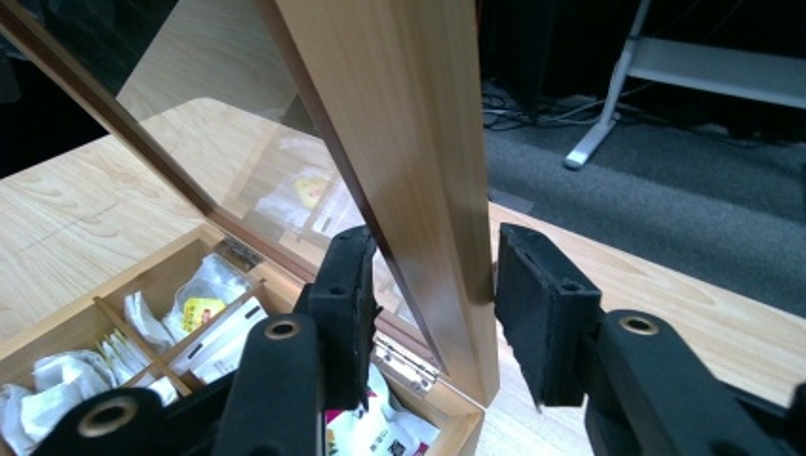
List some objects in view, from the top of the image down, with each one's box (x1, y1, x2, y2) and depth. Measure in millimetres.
white metal stand: [565, 0, 806, 171], 1454 mm
clear plastic bag: [163, 253, 251, 342], 264 mm
white packet: [124, 291, 175, 353], 246 mm
white packet: [190, 336, 245, 384], 233 mm
white packet: [32, 350, 118, 391], 227 mm
white packet: [325, 365, 439, 456], 200 mm
white packet: [146, 376, 179, 407], 212 mm
white packet: [21, 384, 84, 443], 208 mm

